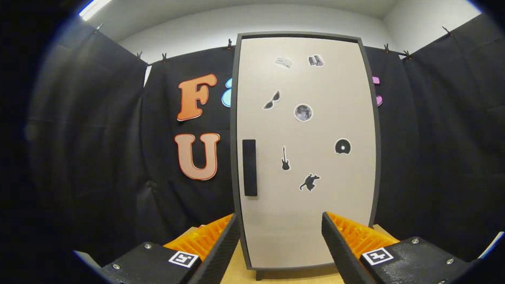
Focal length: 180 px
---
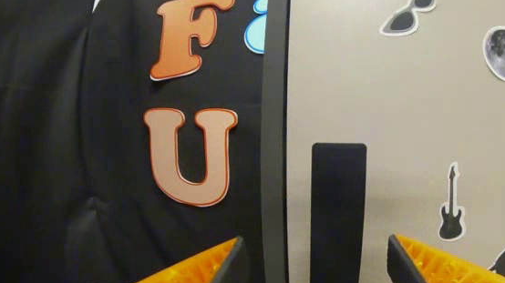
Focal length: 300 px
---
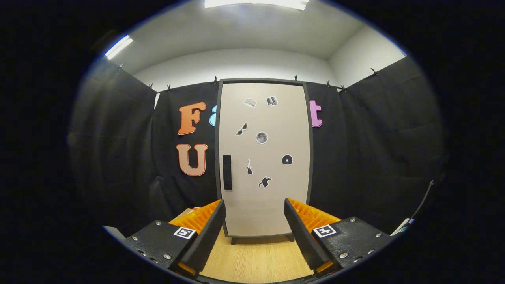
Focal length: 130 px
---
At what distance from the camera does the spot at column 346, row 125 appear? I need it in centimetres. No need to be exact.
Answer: 94cm
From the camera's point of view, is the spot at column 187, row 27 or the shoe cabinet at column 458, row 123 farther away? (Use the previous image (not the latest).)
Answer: the spot at column 187, row 27
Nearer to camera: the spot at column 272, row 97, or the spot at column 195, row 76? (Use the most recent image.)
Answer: the spot at column 272, row 97
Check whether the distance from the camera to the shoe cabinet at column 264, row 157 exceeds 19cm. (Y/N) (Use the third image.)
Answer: Y
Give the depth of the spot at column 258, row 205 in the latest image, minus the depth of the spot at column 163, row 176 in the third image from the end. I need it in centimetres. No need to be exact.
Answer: -51cm
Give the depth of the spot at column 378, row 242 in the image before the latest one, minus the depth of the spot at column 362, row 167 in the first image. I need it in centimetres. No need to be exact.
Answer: -19cm
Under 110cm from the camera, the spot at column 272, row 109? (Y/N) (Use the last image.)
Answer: Y
